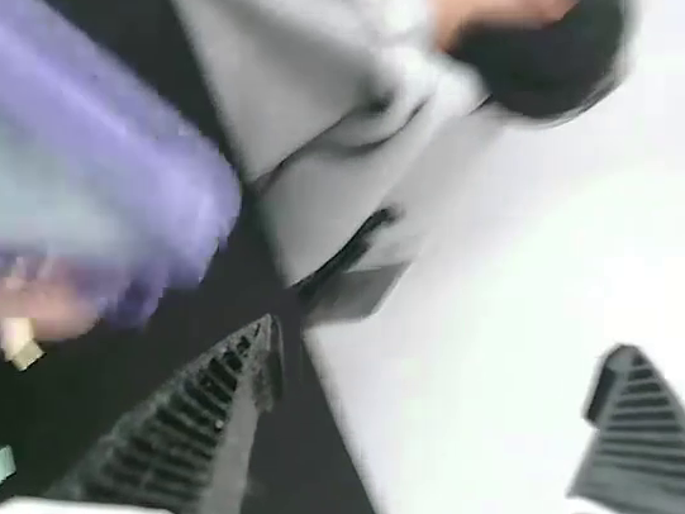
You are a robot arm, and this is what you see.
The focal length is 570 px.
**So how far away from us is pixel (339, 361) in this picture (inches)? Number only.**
46.6

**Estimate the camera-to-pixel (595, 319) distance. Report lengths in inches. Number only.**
37.4

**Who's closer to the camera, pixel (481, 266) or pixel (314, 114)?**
pixel (314, 114)

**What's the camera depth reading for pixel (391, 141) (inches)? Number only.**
21.9

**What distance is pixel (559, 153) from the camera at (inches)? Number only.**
49.9

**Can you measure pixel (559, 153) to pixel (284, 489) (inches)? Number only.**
39.5

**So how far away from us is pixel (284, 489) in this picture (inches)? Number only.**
21.4

